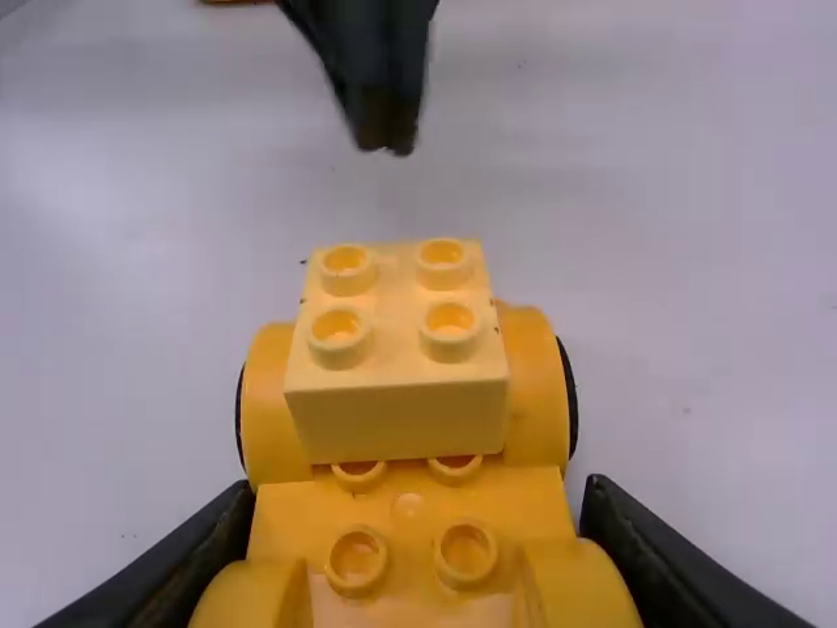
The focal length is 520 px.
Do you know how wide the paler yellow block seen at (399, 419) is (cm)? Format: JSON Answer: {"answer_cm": 3}
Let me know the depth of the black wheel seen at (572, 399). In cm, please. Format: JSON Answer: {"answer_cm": 9}
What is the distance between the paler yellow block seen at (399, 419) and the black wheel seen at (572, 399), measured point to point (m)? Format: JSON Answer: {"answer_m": 0.04}
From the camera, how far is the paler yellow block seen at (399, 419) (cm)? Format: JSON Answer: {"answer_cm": 7}
